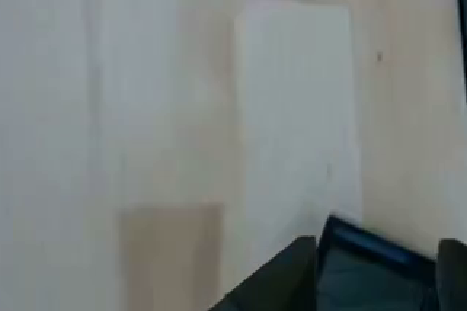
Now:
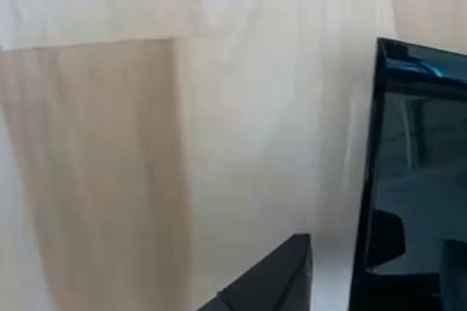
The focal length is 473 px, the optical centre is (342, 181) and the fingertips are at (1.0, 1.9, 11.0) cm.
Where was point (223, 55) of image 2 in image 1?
[248, 215]
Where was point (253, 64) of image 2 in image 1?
[266, 220]
